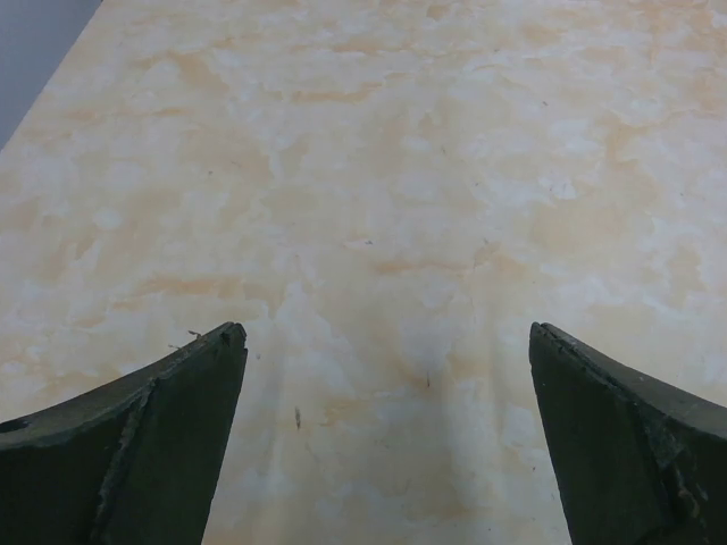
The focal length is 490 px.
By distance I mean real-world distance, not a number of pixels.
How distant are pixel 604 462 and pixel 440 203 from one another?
17.7 centimetres

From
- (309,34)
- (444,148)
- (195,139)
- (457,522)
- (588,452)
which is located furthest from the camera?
(309,34)

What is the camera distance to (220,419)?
5.09 inches

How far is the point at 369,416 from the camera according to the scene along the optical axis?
201mm

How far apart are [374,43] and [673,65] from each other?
0.193m

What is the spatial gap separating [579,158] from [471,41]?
4.78 inches

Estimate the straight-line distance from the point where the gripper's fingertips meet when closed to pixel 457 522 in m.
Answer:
0.083

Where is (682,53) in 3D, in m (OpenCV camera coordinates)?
(0.206, -0.141, 0.305)

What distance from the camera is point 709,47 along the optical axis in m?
0.306

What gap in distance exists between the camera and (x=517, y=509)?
7.01 inches

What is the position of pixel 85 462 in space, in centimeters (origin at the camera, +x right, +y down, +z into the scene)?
(-4.1, 2.8, 7.3)

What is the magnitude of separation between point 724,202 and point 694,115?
0.066 meters

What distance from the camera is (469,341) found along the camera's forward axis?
0.704 feet

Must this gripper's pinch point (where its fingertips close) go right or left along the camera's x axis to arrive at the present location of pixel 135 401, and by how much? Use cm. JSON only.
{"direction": "left", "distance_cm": 4.7}

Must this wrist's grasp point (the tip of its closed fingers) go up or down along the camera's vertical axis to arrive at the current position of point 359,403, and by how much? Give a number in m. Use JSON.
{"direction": "down", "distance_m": 0.035}

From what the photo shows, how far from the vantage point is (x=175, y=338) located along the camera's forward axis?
0.228 metres

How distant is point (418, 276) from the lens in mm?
234

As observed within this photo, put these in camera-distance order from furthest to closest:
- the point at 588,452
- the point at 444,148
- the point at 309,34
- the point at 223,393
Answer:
the point at 309,34 → the point at 444,148 → the point at 223,393 → the point at 588,452

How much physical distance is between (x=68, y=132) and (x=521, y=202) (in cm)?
27.6

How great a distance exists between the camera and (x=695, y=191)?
24.7 cm

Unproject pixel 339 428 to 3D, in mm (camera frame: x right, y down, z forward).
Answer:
(-10, 63, 199)

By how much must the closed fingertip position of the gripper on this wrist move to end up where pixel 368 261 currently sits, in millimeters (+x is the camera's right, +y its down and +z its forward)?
(-4, -25, 92)

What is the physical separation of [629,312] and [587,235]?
44mm

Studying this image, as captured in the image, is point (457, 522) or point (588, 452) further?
point (457, 522)

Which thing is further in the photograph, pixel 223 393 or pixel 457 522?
pixel 457 522

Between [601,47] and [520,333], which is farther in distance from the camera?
[601,47]

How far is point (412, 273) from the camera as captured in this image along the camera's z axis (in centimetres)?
23.5
